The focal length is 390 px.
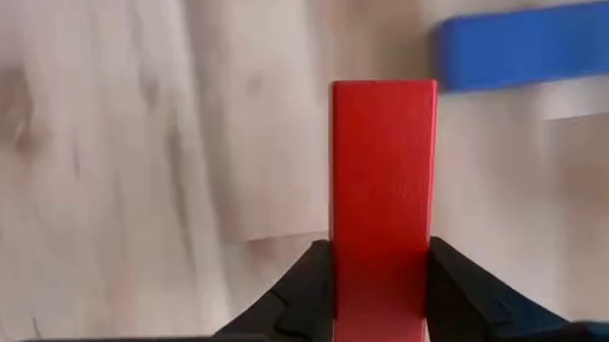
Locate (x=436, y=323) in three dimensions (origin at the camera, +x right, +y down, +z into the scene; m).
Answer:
(0.028, 0.032, 0.078)

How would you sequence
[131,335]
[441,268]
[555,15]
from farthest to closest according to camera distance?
[131,335]
[555,15]
[441,268]

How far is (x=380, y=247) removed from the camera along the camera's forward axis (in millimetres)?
91

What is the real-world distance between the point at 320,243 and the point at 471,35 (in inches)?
3.46

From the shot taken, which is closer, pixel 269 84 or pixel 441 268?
pixel 441 268

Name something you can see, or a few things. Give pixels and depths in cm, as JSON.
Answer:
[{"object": "red block", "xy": [383, 201], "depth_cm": 8.9}]

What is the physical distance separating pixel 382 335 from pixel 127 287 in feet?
0.335

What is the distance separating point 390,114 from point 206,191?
0.276 feet

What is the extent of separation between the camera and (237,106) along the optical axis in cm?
14.6

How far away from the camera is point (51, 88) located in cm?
14.6

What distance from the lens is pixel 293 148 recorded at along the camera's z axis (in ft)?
0.480

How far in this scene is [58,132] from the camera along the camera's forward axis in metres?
0.147

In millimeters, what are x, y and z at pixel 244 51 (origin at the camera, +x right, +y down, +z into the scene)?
(-21, -43, 145)

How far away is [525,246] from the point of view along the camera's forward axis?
0.147 meters

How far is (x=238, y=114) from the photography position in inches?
5.75

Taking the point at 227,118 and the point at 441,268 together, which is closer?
the point at 441,268

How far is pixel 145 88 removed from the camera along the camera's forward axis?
14.6cm

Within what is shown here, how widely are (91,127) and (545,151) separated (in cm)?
17.1
